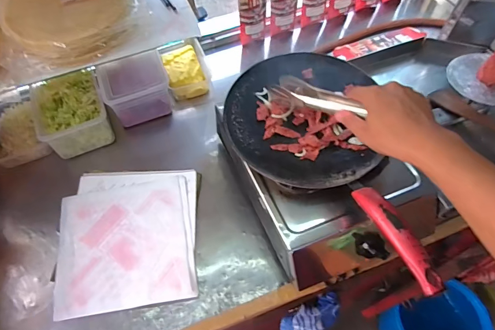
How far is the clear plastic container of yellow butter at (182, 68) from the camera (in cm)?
89.1
